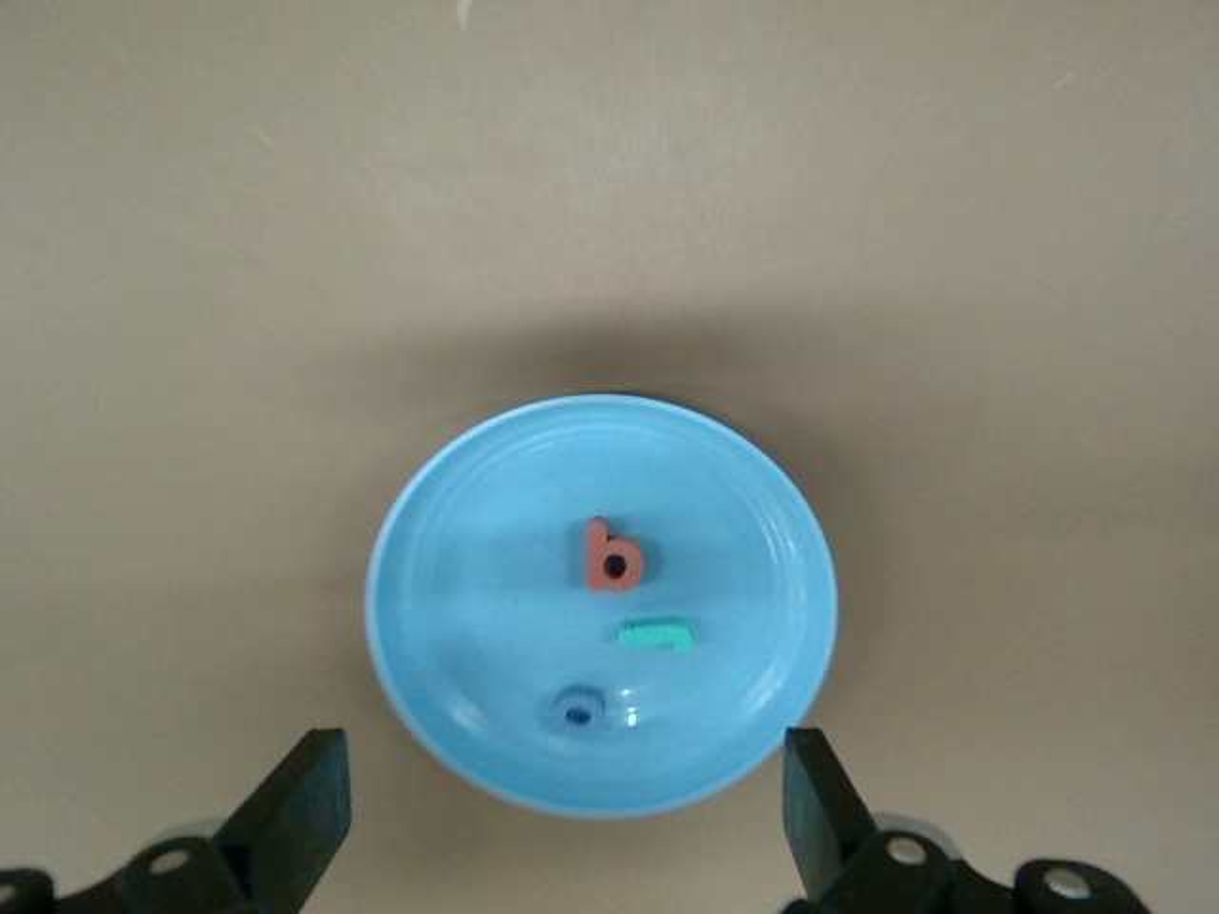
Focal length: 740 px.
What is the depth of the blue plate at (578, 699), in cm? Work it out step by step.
Actual span ≈ 19.5 cm
Opposite edges: (368, 605), (835, 605)
Apparent span = 835 - 368 = 467 px
Distance = focal length * actual span / apparent span = 740 * 19.5 / 467 = 30.9 cm
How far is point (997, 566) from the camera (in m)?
0.335
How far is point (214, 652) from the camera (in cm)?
34.1
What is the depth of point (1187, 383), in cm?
31.2
